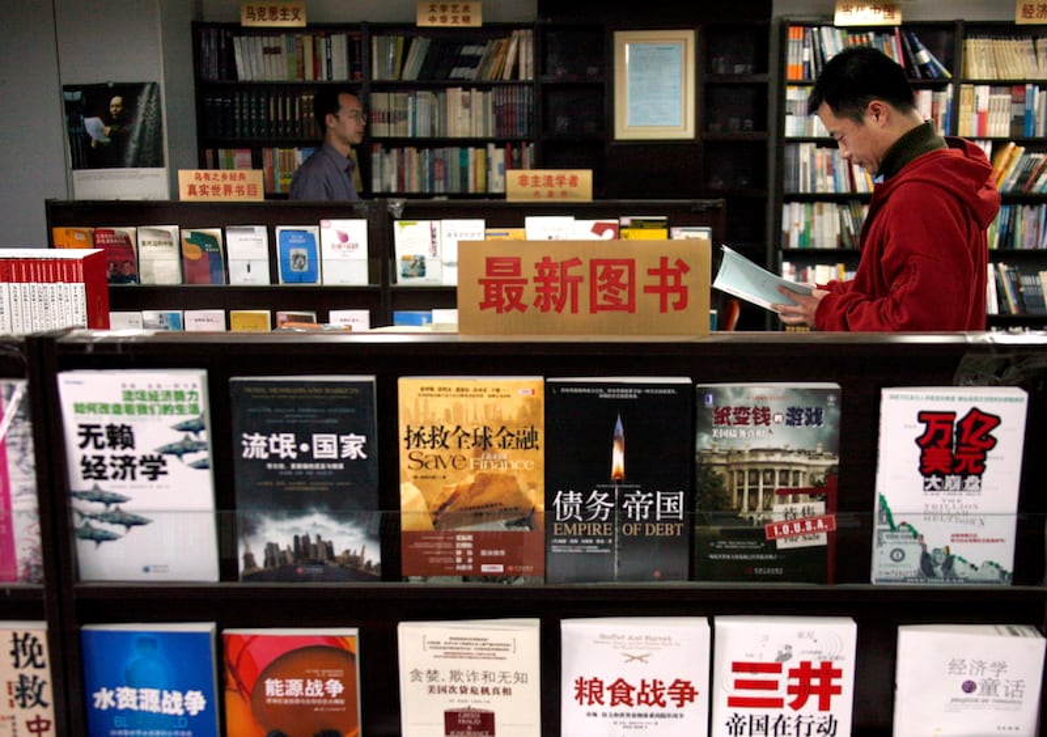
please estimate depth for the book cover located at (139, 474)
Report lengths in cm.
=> I'd estimate 146.6 cm.
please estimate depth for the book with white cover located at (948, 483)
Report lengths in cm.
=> I'd estimate 145.4 cm.
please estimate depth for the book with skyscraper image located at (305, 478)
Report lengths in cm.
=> I'd estimate 147.1 cm.
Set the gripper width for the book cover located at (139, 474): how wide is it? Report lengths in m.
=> Approximately 0.158 m.
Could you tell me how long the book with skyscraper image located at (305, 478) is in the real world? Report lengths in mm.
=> I'd put the book with skyscraper image located at (305, 478) at 231 mm.
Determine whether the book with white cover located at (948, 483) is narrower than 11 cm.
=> no
